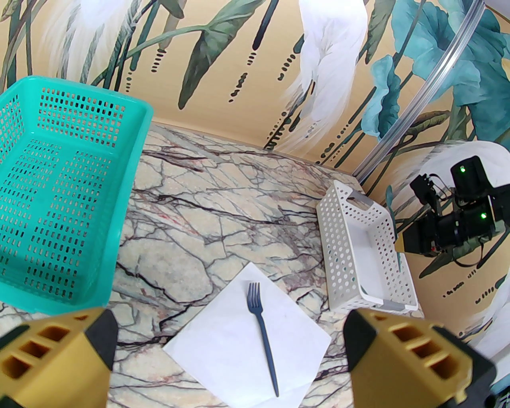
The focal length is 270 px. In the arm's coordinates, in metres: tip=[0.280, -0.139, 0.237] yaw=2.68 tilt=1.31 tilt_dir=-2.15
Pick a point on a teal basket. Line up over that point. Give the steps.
Teal basket: pixel (71, 140)
Where the gripper would land: (138, 373)
Offset right in the picture ≈ -0.191 m
Offset up in the picture ≈ 0.325 m
Picture right, in the arm's axes = (cos(yaw), sin(yaw)) = (cos(2.68), sin(2.68)) = (-0.895, 0.445)
Picture up, in the arm's axes = (-sin(yaw), cos(yaw)) = (-0.445, -0.895)
Move = offset right × picture right + offset up × picture up = -0.191 × (-0.895, 0.445) + 0.325 × (-0.445, -0.895) = (0.026, -0.376) m
New position = tip + move = (0.280, -0.139) + (0.026, -0.376) = (0.306, -0.515) m
Distance to move = √(0.026² + (-0.376)²) = 0.377 m
Lined up before moving (within 0.02 m)? 0.377 ≥ 0.02, so no
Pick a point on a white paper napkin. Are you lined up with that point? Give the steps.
White paper napkin: pixel (218, 347)
Where the gripper would land: (138, 373)
Offset right in the picture ≈ 0.096 m
Offset up in the picture ≈ 0.047 m
Picture right, in the arm's axes = (cos(yaw), sin(yaw)) = (cos(2.68), sin(2.68)) = (-0.895, 0.445)
Picture up, in the arm's axes = (-sin(yaw), cos(yaw)) = (-0.445, -0.895)
Move = offset right × picture right + offset up × picture up = 0.096 × (-0.895, 0.445) + 0.047 × (-0.445, -0.895) = (-0.107, 0.001) m
New position = tip + move = (0.280, -0.139) + (-0.107, 0.001) = (0.173, -0.138) m
Distance to move = √((-0.107)² + 0.001²) = 0.107 m
Lined up (within 0.02 m)? 0.107 ≥ 0.02, so no
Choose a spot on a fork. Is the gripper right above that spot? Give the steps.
Fork: pixel (254, 289)
Where the gripper would land: (138, 373)
Offset right in the picture ≈ 0.153 m
Offset up in the picture ≈ 0.141 m
Picture right, in the arm's axes = (cos(yaw), sin(yaw)) = (cos(2.68), sin(2.68)) = (-0.895, 0.445)
Picture up, in the arm's axes = (-sin(yaw), cos(yaw)) = (-0.445, -0.895)
Move = offset right × picture right + offset up × picture up = 0.153 × (-0.895, 0.445) + 0.141 × (-0.445, -0.895) = (-0.200, -0.058) m
New position = tip + move = (0.280, -0.139) + (-0.200, -0.058) = (0.080, -0.197) m
Distance to move = √((-0.200)² + (-0.058)²) = 0.208 m
Lined up (within 0.02 m)? 0.208 ≥ 0.02, so no
